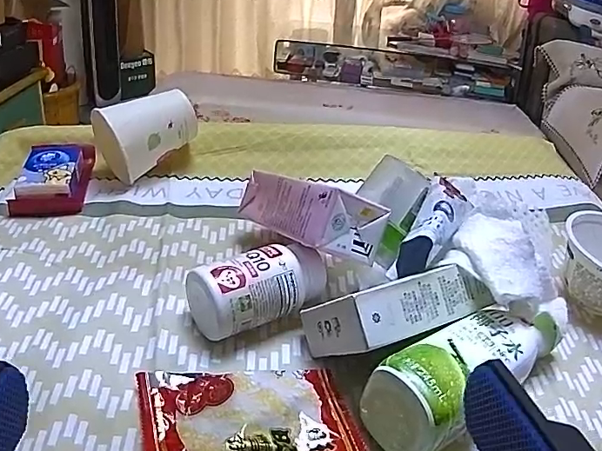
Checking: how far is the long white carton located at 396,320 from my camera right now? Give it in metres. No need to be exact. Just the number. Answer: 0.27
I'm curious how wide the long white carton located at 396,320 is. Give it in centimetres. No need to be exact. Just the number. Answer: 3
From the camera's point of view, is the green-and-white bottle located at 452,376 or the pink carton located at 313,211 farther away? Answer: pink carton
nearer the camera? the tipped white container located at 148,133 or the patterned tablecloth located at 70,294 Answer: patterned tablecloth
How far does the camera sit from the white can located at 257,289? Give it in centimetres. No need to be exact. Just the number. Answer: 33
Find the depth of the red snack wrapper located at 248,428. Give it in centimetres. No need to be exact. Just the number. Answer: 26
